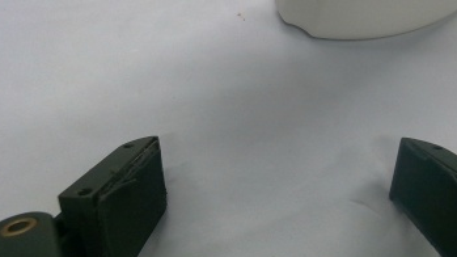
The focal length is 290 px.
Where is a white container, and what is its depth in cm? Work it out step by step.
Pixel: (369, 15)
Edges: (283, 20), (439, 20)
Span in pixels = 439 − 283 = 156 px
Real span ≈ 7.8 cm
Distance from the camera = focal length × real span / span in pixels = 290 × 7.8 / 156 = 14.5 cm
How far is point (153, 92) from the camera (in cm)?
12.2
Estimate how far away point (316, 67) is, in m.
0.13
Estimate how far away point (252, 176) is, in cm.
10.7
